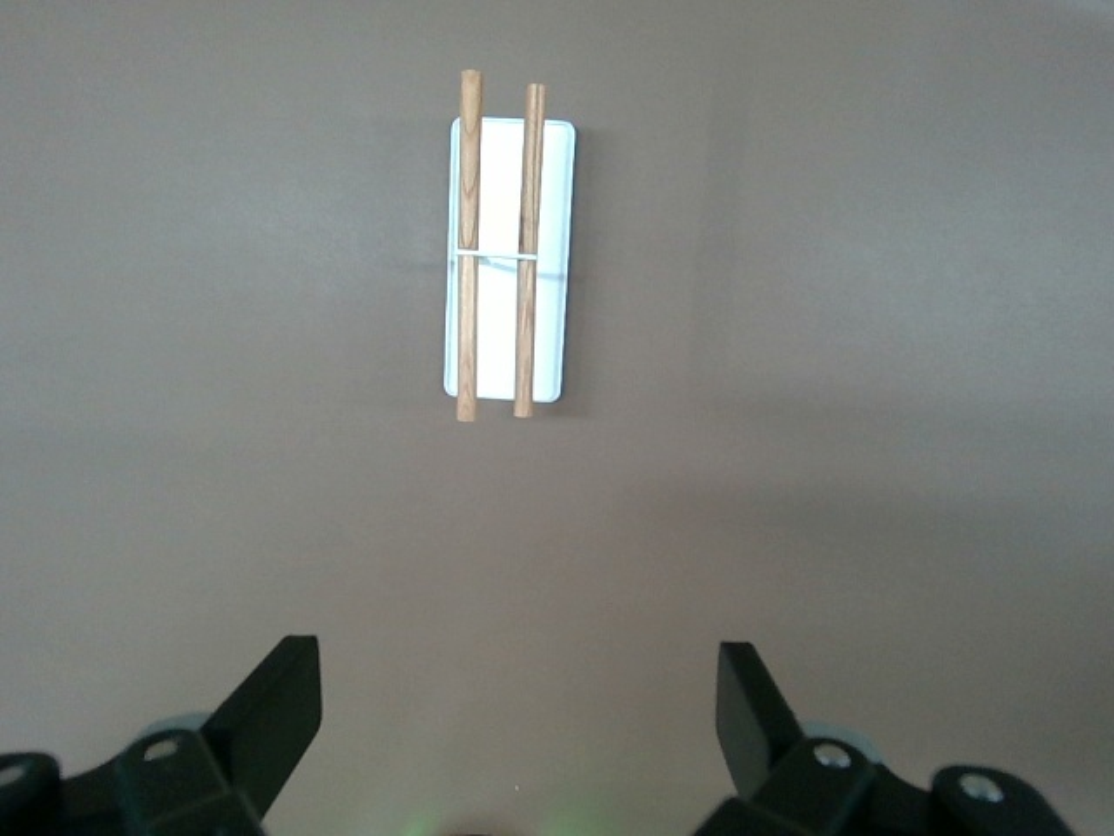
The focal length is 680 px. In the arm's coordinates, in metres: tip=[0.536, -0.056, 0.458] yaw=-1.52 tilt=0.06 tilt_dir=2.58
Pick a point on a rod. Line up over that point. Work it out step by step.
Rod: pixel (535, 91)
Where the gripper would land: (568, 425)
Gap right in the picture ~ -0.016 m
Gap up in the picture ~ 0.254 m
Picture right, in the arm's axes = (cos(yaw), sin(yaw)) = (cos(-1.52), sin(-1.52)) = (0.051, -0.999)
Picture up, in the arm's axes = (-sin(yaw), cos(yaw)) = (0.999, 0.051)
Move = gap right * picture right + gap up * picture up = -0.016 * (0.051, -0.999) + 0.254 * (0.999, 0.051) = (0.253, 0.029) m
Goal = tip + move = (0.536, -0.056) + (0.253, 0.029) = (0.789, -0.027) m
Distance to move = sqrt(0.253**2 + 0.029**2) = 0.255 m
Lined up already (within 0.02 m)? 0.255 >= 0.02, so no
